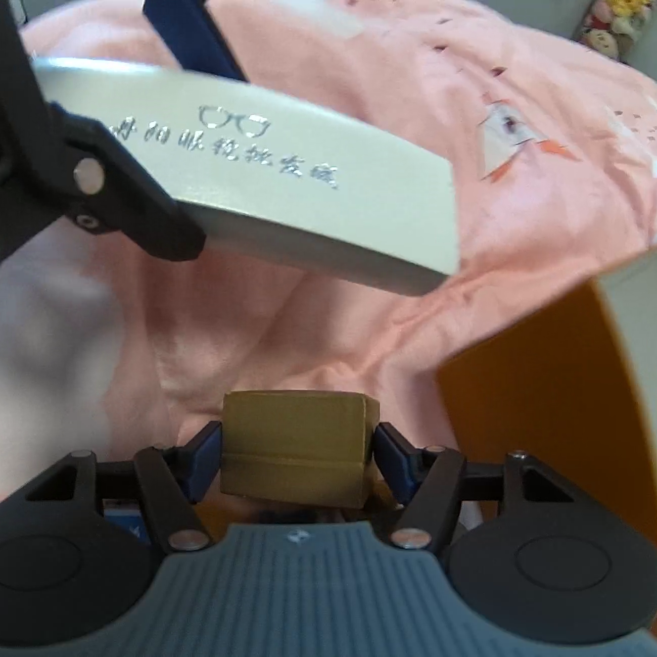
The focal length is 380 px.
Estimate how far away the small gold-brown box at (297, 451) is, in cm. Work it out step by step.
Physical size ≈ 3.8 cm
Edges: (293, 504), (302, 390)
Apparent size = √((302 − 293)² + (504 − 390)²) = 114 px
Depth = focal length × physical size ÷ apparent size = 380 × 3.8 ÷ 114 = 12.7 cm
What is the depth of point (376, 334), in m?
0.23
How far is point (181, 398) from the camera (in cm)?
19.6
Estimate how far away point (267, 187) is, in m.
0.11
